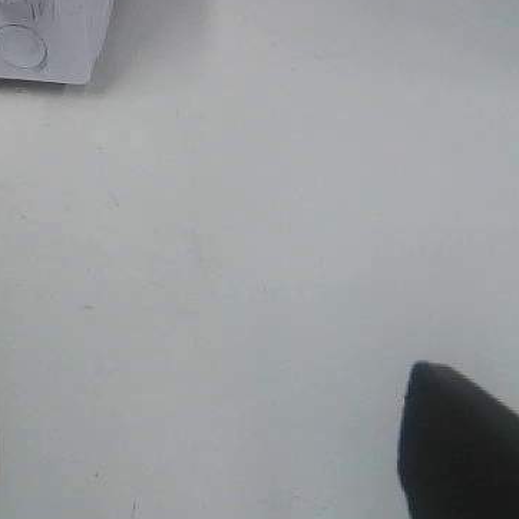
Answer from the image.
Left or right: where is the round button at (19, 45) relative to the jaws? Left.
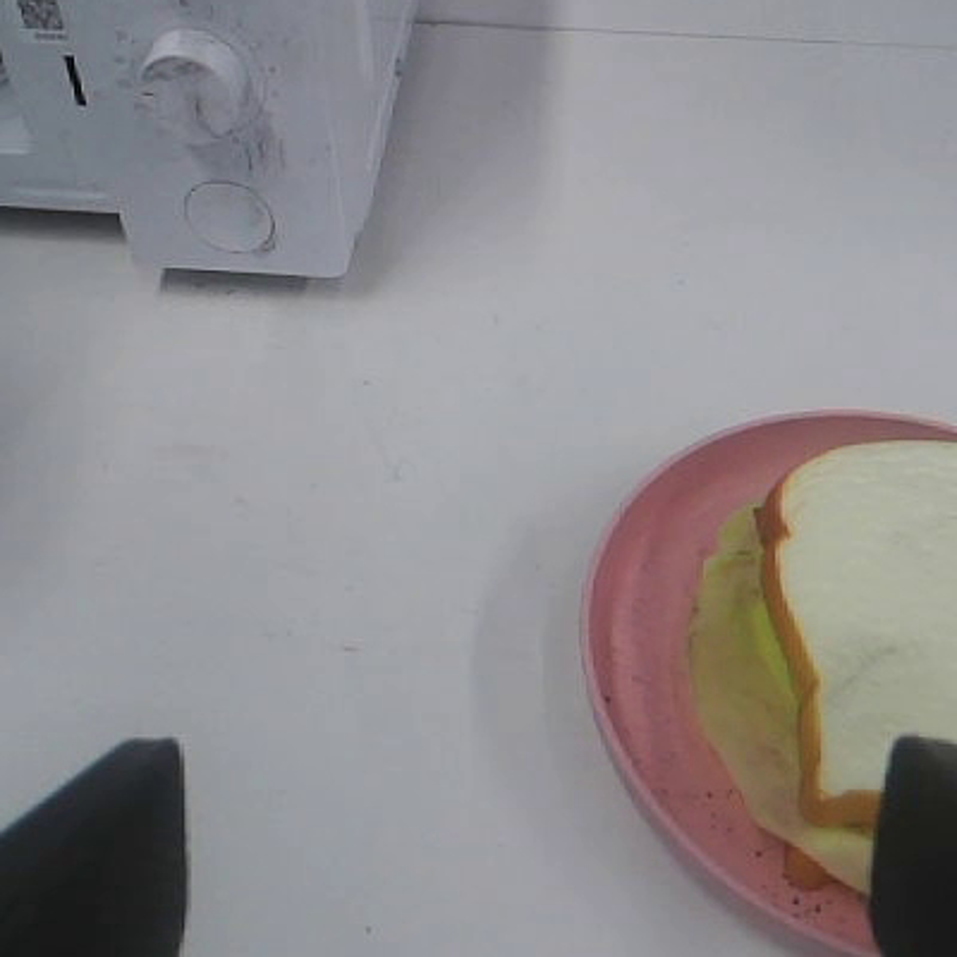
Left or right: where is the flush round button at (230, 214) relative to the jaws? Left.
